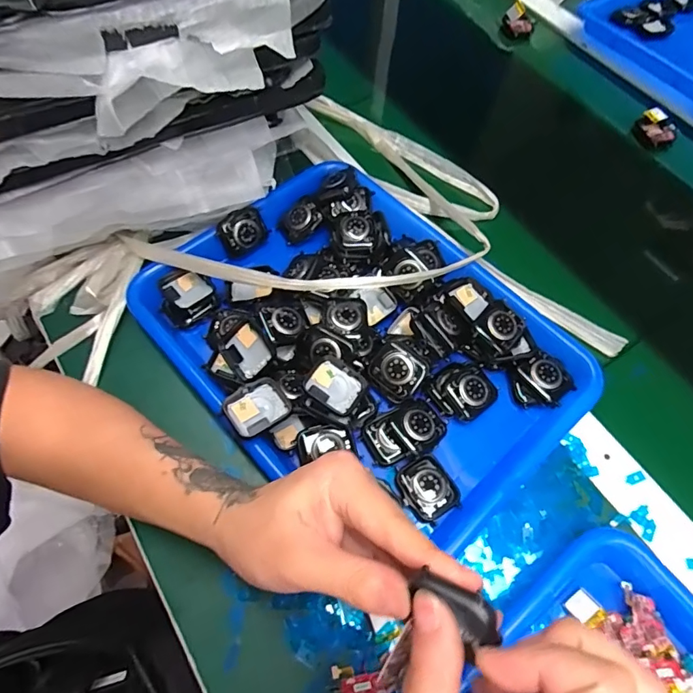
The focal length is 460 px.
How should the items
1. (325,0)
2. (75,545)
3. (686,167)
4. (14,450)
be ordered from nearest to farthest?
(14,450) → (325,0) → (686,167) → (75,545)

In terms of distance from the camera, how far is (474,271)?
39.5 centimetres

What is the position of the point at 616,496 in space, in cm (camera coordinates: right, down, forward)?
(20.6, 11.4, 34.0)

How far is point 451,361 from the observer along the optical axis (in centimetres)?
38.0

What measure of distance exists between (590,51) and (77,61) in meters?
0.63

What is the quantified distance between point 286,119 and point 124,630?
46.4 centimetres

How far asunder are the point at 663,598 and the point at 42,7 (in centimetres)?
51.4

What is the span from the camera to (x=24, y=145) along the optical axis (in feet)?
1.01

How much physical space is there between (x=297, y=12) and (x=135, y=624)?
0.50m

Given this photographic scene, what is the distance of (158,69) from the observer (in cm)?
30.1

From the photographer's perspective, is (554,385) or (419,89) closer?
(554,385)

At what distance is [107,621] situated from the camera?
0.41m

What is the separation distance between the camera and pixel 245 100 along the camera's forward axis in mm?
358

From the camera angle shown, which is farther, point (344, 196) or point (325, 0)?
point (344, 196)

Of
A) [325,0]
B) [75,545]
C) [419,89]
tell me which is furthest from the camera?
[419,89]

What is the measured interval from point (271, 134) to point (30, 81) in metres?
0.17

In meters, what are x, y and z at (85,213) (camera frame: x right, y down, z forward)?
(-0.203, -0.104, 0.369)

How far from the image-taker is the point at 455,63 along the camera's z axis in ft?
3.57

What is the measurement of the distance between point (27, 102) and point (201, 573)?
31.7cm

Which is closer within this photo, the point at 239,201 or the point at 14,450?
the point at 14,450

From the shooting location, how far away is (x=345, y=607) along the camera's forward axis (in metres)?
0.30

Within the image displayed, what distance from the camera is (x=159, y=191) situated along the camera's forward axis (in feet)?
1.26

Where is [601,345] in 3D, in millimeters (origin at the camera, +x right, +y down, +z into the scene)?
(227, 0, 400)
